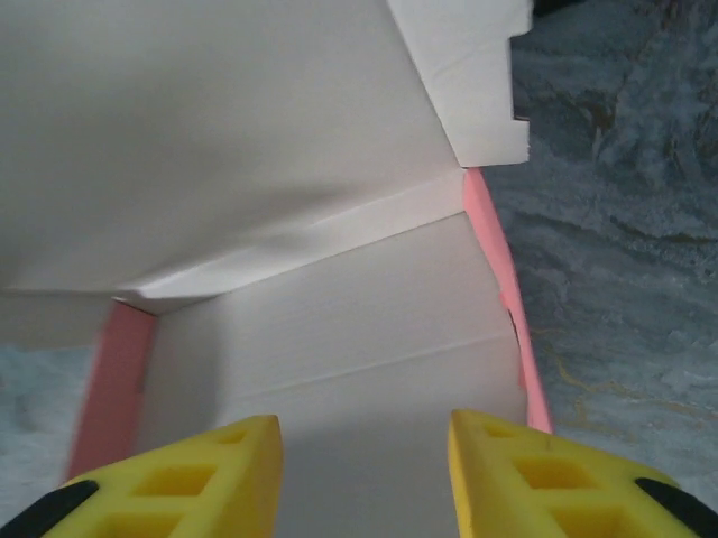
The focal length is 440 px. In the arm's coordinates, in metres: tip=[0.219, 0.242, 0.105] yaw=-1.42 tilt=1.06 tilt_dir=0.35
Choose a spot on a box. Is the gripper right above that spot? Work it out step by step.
Box: at (337, 325)
Going straight down, the gripper lands at: (446, 485)
Offset right in the image ~ -0.044 m
Offset up in the image ~ 0.072 m
Image right, in the arm's axes = (cos(yaw), sin(yaw)) = (cos(-1.42), sin(-1.42)) = (0.150, -0.989)
Image up, in the arm's axes = (-sin(yaw), cos(yaw)) = (0.989, 0.150)
Move = offset right * image right + offset up * image up = -0.044 * (0.150, -0.989) + 0.072 * (0.989, 0.150) = (0.065, 0.054) m
New position = tip + move = (0.219, 0.242) + (0.065, 0.054) = (0.284, 0.296) m
Distance to move = sqrt(0.065**2 + 0.054**2) = 0.085 m
Lined up (within 0.02 m)? 0.085 >= 0.02, so no
